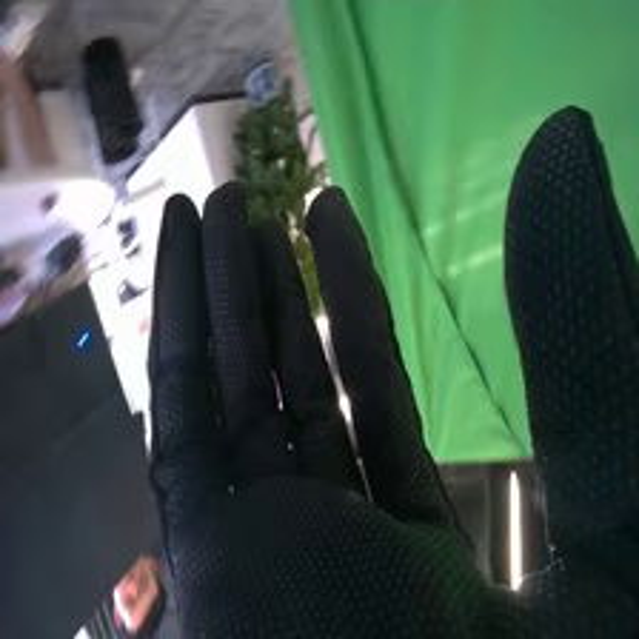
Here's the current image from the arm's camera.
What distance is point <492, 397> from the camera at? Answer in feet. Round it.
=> 4 feet
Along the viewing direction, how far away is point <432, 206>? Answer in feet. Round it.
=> 4 feet
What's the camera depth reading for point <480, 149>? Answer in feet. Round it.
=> 4 feet
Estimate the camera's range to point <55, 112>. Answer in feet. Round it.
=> 6 feet
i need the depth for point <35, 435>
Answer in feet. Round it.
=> 2 feet
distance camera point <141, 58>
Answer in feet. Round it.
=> 7 feet
